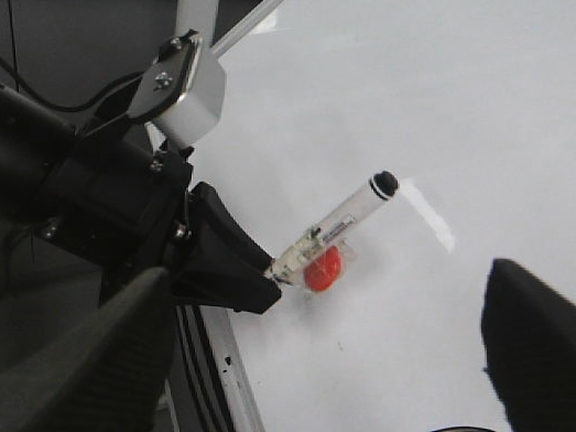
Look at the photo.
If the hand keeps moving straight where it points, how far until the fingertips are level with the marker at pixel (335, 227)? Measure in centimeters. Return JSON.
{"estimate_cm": 16.0}

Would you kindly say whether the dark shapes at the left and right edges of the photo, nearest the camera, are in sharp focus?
No, the dark shapes closest to the camera look blurry.

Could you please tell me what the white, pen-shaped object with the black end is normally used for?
It looks like a marker, which is normally used for writing or drawing.

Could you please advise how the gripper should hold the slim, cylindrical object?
Grip it gently around its barrel.

